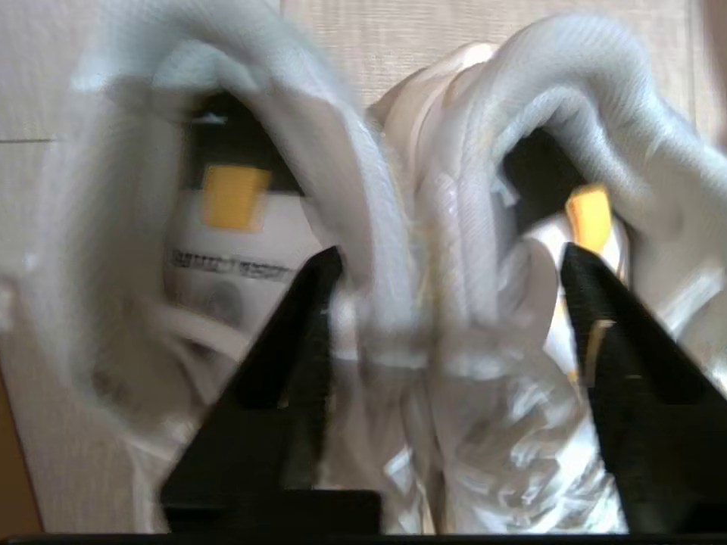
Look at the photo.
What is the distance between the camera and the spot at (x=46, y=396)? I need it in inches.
Roughly 9.2in from the viewpoint.
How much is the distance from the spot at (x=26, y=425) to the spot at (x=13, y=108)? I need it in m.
Approximately 0.140m.
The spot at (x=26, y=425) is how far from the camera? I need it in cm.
That's 23.3cm.
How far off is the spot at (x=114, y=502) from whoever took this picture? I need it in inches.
I'd say 9.3in.
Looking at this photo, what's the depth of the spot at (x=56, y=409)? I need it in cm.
Somewhere near 23.4cm.
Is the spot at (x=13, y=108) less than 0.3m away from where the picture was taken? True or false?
True.
